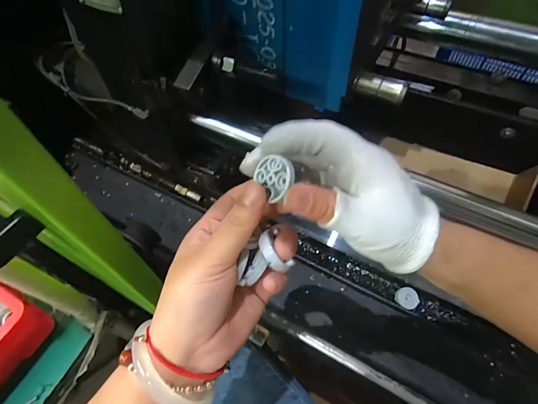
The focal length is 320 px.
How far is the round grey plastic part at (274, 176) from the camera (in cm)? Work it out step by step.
Endpoints: (259, 161), (283, 197)
Physical size ≈ 2.6 cm
Apparent size = √((283 − 259)² + (197 − 161)²) = 43 px
Depth = focal length × physical size ÷ apparent size = 320 × 2.6 ÷ 43 = 19.3 cm
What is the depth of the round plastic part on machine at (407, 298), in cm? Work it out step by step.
Endpoints: (394, 298), (419, 298)
Physical size ≈ 3.7 cm
Apparent size = 419 − 394 = 25 px
Depth = focal length × physical size ÷ apparent size = 320 × 3.7 ÷ 25 = 47.4 cm
